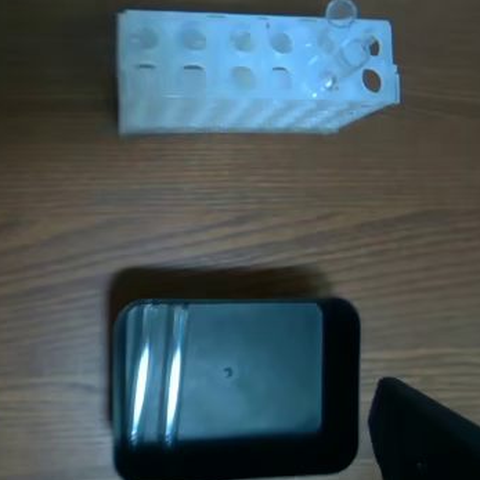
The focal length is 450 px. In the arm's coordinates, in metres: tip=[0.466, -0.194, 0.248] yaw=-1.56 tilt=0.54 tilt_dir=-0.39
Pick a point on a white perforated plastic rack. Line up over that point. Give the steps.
White perforated plastic rack: pixel (226, 72)
Going straight down, the gripper lands at: (121, 295)
Gap right in the picture ≈ 0.058 m
Gap up in the picture ≈ 0.142 m
Picture right, in the arm's axes = (cos(yaw), sin(yaw)) = (cos(-1.56), sin(-1.56)) = (0.011, -1.000)
Picture up, in the arm's axes = (-sin(yaw), cos(yaw)) = (1.000, 0.011)
Move = gap right * picture right + gap up * picture up = 0.058 * (0.011, -1.000) + 0.142 * (1.000, 0.011) = (0.143, -0.056) m
Goal = tip + move = (0.466, -0.194) + (0.143, -0.056) = (0.609, -0.250) m
Distance to move = sqrt(0.143^2 + (-0.056)^2) = 0.154 m
Lined up to begin with (within 0.02 m)? 0.154 >= 0.02, so no
